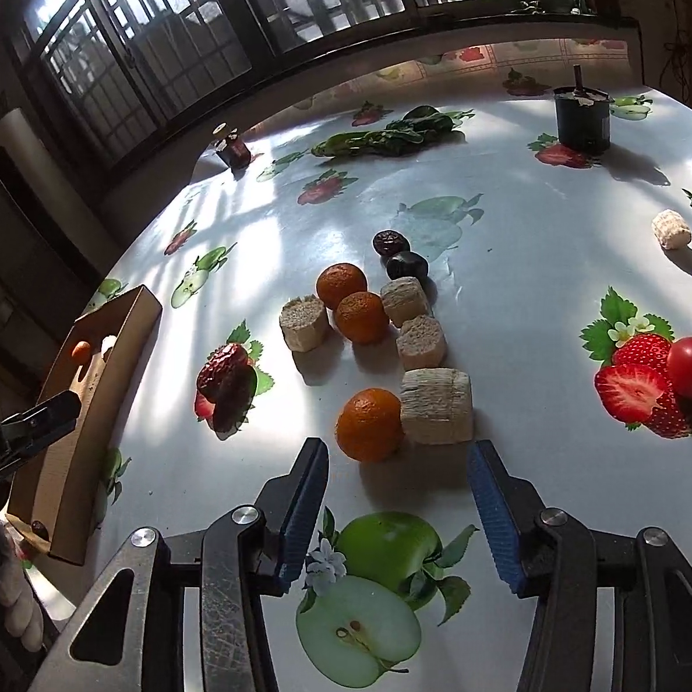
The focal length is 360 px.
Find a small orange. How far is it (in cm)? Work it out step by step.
Position in the image: (344, 278)
Edge pixels: (318, 296), (360, 270)
Span in the image = sqrt((360 - 318)^2 + (296 - 270)^2) = 49 px
Actual span: about 3.2 cm
Distance = focal length * actual span / span in the image = 360 * 3.2 / 49 = 23.5 cm
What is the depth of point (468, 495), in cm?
14.7
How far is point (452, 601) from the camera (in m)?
0.12
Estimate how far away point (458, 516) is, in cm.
14.3
